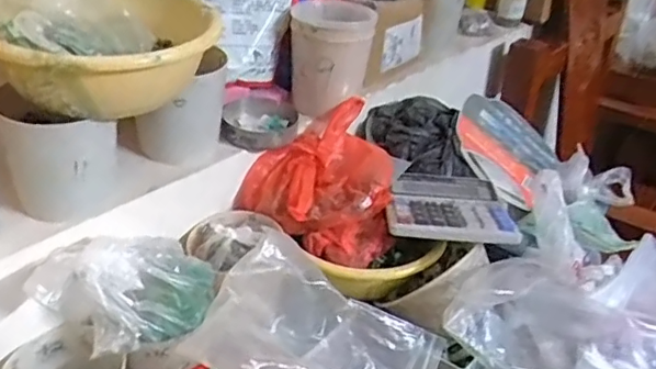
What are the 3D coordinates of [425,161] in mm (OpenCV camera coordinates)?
(138, -32, 902)

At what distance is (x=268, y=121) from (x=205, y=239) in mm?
189

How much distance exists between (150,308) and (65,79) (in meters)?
0.243

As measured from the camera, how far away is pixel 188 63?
0.600 m

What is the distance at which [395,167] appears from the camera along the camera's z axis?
88.4cm

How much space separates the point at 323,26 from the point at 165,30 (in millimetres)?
207

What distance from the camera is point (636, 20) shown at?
1823 millimetres

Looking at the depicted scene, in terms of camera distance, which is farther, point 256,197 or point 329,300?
point 256,197

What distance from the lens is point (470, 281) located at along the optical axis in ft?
2.460

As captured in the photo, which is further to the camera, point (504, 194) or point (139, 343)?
point (504, 194)

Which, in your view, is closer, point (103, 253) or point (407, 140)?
point (103, 253)

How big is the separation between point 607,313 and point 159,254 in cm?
52.2

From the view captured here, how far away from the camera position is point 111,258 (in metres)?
0.634

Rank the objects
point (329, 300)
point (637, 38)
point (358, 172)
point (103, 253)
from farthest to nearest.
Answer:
point (637, 38)
point (358, 172)
point (329, 300)
point (103, 253)

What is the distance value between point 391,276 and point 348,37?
310 millimetres

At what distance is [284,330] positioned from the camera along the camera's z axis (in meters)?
0.700

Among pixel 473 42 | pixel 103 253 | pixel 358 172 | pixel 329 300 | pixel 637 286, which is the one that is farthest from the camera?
pixel 473 42

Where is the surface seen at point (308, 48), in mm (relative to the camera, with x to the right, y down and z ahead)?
(-26, -180, 845)

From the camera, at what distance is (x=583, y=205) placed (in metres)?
0.927

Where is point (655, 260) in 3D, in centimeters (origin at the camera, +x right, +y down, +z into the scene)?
(43.0, 10.0, 83.3)

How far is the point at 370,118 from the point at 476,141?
16.2cm

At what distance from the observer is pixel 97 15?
0.595 meters

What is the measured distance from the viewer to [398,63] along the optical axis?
1042 mm
